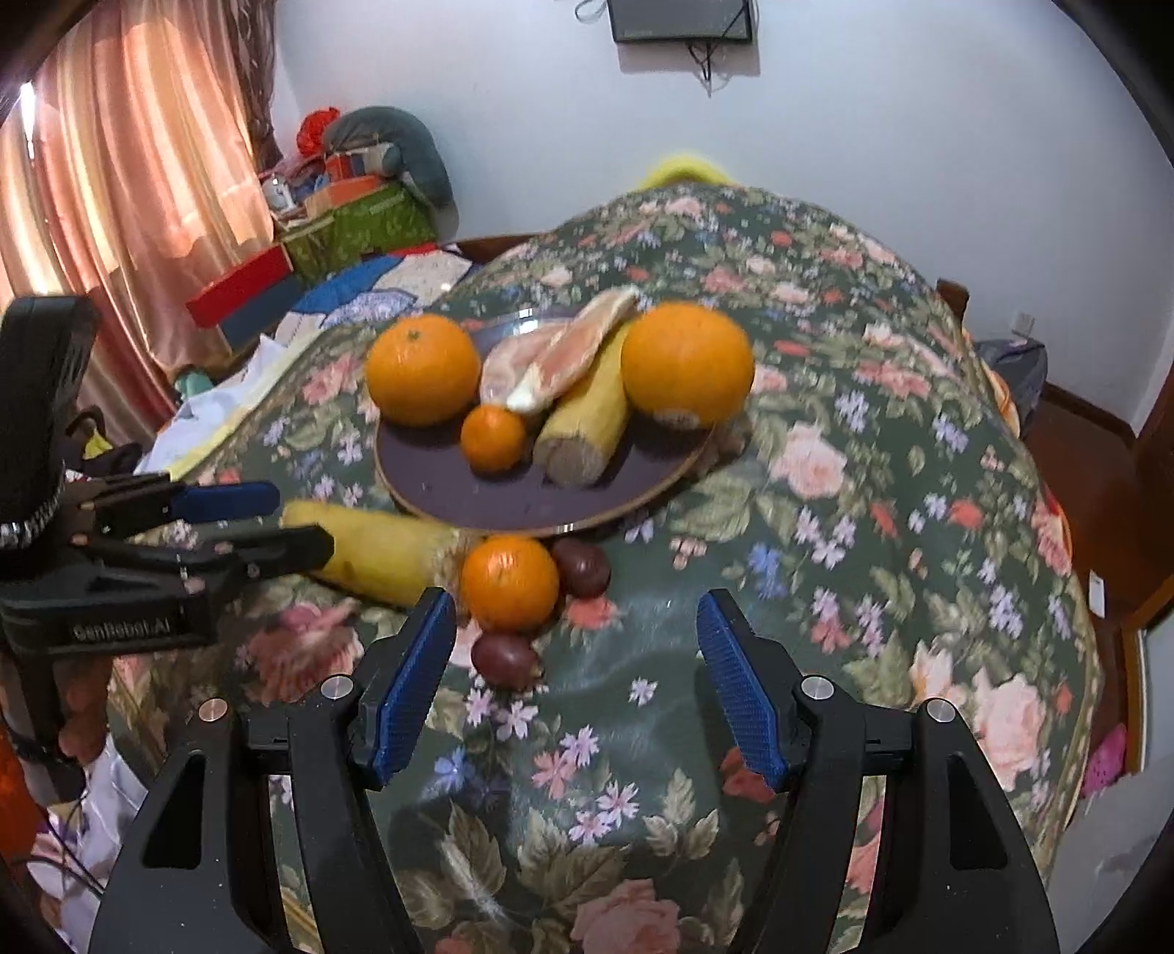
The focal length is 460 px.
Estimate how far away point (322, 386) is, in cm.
30.1
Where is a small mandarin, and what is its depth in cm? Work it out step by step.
Pixel: (494, 437)
Edge pixels: (492, 404), (495, 474)
Size in the image = √((495 - 492)² + (474 - 404)²) = 70 px
Actual size ≈ 3.4 cm
Depth = focal length × actual size / size in the image = 460 × 3.4 / 70 = 22.3 cm
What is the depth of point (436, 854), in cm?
10.7
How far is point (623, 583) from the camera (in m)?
0.18
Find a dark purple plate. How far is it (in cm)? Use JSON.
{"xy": [456, 485], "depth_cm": 22.5}
